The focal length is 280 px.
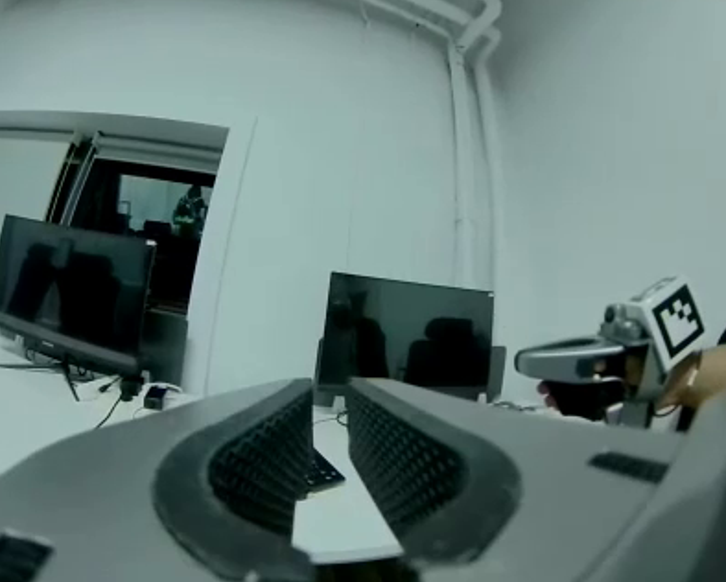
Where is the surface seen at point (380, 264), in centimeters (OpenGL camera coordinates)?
(7.4, 10.9, -115.3)

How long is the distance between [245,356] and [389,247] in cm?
71.6

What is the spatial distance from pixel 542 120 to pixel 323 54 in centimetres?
121.7

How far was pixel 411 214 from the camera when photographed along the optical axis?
1213 millimetres

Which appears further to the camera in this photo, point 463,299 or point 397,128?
point 397,128

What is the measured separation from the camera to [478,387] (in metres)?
0.983

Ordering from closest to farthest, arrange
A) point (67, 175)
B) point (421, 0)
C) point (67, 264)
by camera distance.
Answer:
point (67, 264)
point (67, 175)
point (421, 0)

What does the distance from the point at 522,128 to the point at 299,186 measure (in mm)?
1305

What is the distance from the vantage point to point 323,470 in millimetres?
551

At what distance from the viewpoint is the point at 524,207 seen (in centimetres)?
134.1

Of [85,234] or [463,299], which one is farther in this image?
[463,299]

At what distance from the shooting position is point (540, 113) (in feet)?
3.908

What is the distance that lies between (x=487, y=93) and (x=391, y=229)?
1105 mm

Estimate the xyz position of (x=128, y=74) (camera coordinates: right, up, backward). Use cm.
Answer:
(-109.8, 98.7, -77.2)

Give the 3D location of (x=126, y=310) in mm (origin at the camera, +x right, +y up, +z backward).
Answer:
(-634, -79, -605)

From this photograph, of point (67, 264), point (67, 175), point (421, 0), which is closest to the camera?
point (67, 264)

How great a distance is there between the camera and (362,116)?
3.774ft

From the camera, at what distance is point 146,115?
80.8 cm

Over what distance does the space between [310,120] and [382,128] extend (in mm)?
352

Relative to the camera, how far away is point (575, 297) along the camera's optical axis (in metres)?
1.061

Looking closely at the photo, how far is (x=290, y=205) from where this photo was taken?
3.381ft

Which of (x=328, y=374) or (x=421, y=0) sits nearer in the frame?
(x=328, y=374)

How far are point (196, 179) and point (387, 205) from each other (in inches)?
35.96
